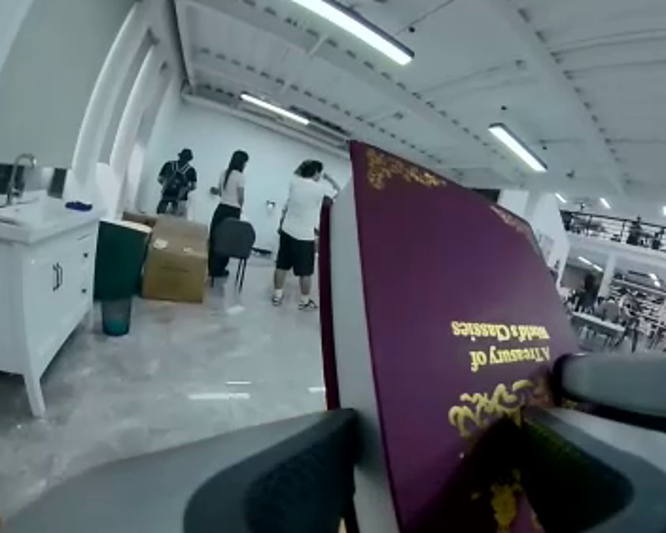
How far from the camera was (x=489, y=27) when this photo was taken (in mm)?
1587

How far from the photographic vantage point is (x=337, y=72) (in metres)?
3.392

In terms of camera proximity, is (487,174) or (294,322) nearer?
(294,322)

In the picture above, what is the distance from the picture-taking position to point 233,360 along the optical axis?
203.8 centimetres

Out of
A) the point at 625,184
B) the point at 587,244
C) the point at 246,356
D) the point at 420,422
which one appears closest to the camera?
the point at 420,422

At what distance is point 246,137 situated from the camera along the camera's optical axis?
202.19 inches

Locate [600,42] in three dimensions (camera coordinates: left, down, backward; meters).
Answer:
(-1.669, -1.650, -1.084)

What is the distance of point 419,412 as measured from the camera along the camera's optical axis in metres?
0.093

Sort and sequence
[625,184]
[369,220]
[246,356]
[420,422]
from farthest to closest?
[625,184] → [246,356] → [369,220] → [420,422]

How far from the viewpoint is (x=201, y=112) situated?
15.577ft

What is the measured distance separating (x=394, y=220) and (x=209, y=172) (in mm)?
5757

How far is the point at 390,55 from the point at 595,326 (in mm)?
4039

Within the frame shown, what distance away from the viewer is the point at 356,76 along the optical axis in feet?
9.625

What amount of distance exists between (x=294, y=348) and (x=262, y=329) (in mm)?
408

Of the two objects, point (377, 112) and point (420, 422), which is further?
point (377, 112)

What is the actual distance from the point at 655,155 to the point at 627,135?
0.532 metres

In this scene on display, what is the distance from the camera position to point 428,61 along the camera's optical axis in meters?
2.399

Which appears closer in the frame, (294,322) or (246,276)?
(294,322)

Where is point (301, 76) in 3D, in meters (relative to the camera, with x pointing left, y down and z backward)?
(0.596, -2.694, -3.848)

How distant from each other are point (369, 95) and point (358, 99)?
1.083 ft

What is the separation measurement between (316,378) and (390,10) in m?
2.937

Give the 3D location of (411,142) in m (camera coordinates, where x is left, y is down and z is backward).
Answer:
(-1.344, -2.337, -4.958)

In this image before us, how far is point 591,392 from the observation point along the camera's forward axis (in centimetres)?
8.8
